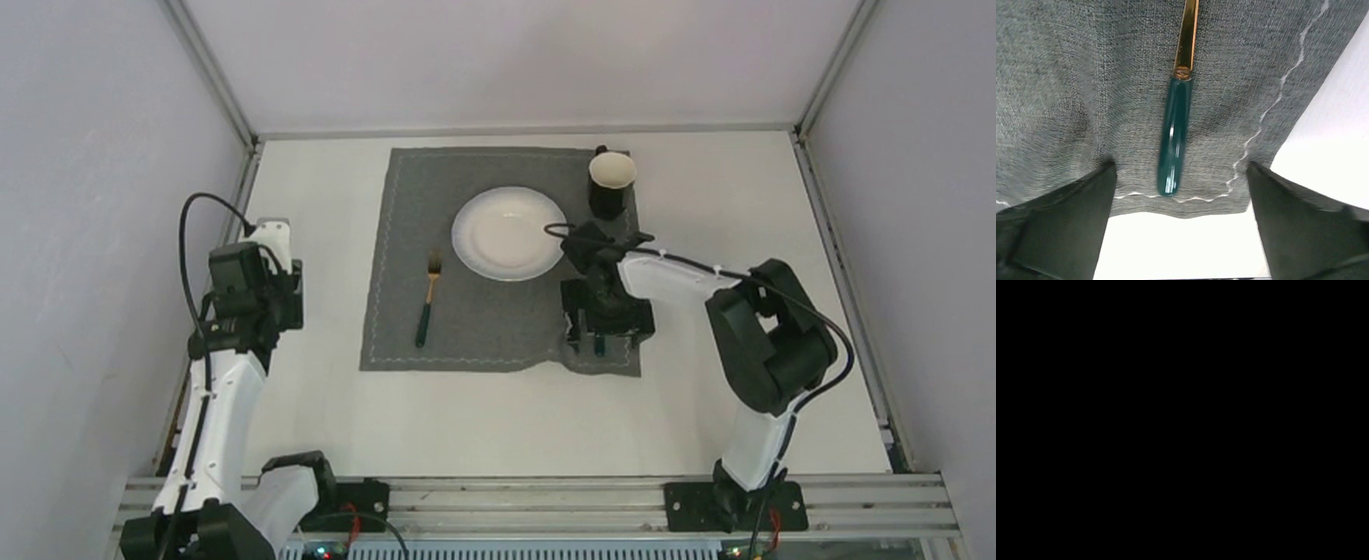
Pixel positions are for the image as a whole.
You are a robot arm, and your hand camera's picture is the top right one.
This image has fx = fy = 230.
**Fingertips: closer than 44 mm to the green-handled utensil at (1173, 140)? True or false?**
True.

